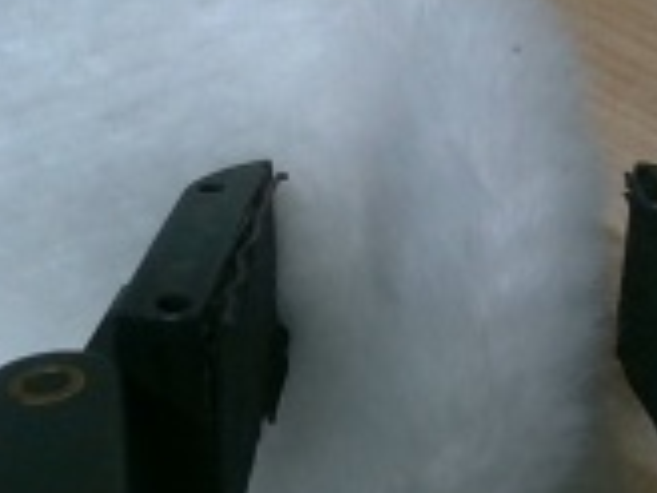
Question: How far does the spot at pixel (x=338, y=82) lie from the point of view of this shot? Roughly is fine. Say it as you would aloud.
Answer: Four inches.

Question: The spot at pixel (x=254, y=142) to the spot at pixel (x=642, y=426), how far? Roughly is fine. Say it as you would aloud.
Answer: Two inches.

Question: From this vantage point, how far off is the spot at pixel (x=534, y=434)? Roughly is fine. Say it as you would aloud.
Answer: Four inches.

Question: How far from the camera would you say the spot at pixel (x=642, y=426) is? Roughly is fine. Say it as you would aloud.
Answer: Four inches.

Question: Say whether the spot at pixel (x=378, y=314) is located less than 3 inches from the camera that shot this.
Answer: No.

Question: Estimate how far from the lens the spot at pixel (x=638, y=318) is. Roughly is fine. Say it as you would aloud.
Answer: Four inches.

Question: What's the distance to the spot at pixel (x=538, y=314) from the camera position? Roughly is fine. Say it as you would aloud.
Answer: Four inches.

